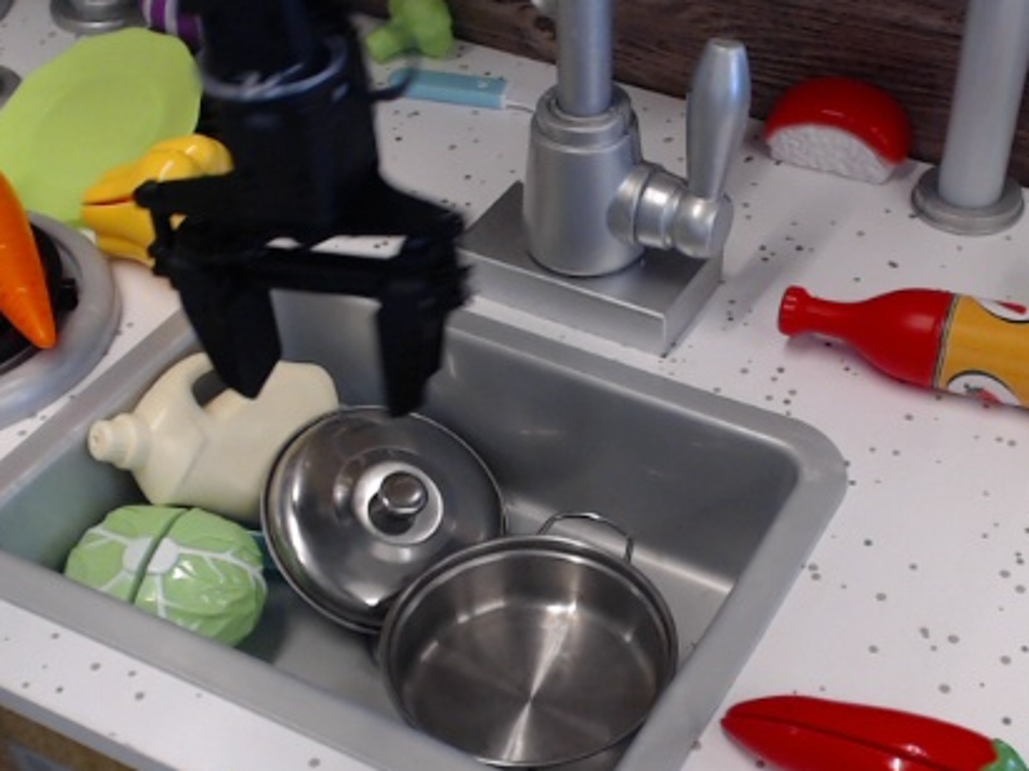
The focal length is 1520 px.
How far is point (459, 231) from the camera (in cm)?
43.2
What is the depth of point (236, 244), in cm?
46.0
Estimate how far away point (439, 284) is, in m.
0.444
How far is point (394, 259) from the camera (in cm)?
44.1
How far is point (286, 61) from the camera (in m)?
0.401
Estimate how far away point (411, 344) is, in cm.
44.9
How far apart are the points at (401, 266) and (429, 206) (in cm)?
1.9
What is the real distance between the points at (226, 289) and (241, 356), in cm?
2.5
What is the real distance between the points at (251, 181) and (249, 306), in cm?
6.0
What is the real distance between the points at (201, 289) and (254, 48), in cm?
8.3
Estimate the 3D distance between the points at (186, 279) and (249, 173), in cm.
4.5
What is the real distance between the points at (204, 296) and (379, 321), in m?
0.056
